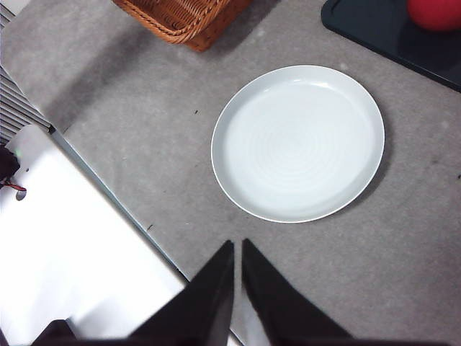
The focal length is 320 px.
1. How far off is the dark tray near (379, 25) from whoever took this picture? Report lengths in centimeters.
37.9 cm
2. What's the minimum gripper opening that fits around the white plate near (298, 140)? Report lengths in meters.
0.184 m
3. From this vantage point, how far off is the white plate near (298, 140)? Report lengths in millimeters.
365 mm
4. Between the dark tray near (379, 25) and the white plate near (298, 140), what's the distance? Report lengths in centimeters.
16.6 cm
